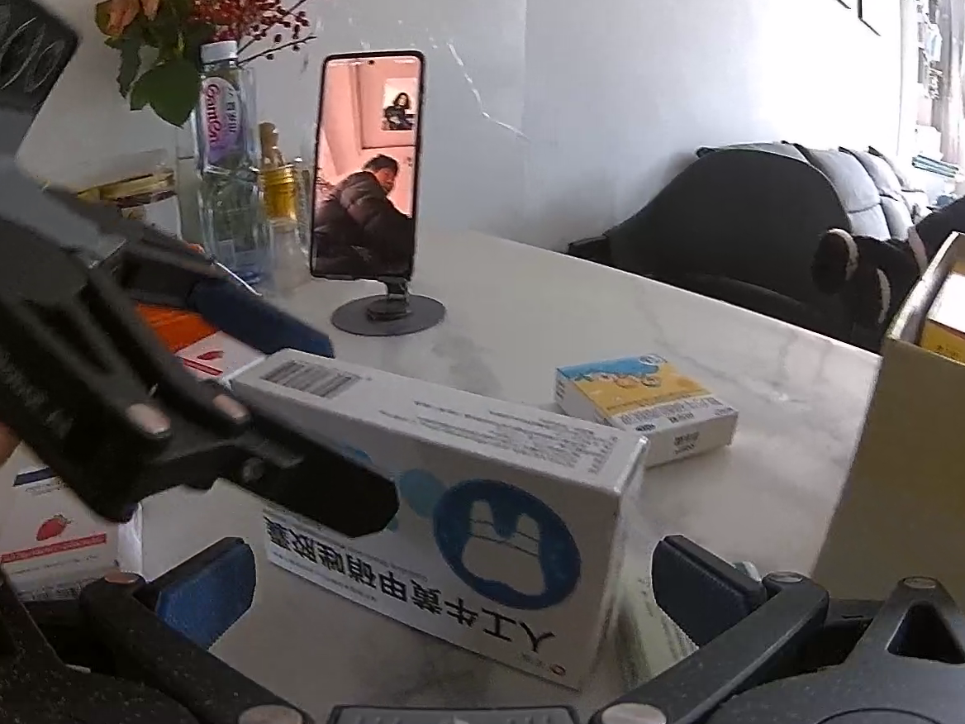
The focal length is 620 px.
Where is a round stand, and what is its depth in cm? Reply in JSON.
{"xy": [399, 313], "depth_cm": 46.5}
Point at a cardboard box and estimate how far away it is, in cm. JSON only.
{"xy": [500, 552], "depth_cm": 17.1}
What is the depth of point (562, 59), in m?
0.932
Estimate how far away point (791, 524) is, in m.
0.243
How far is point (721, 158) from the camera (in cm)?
102.8
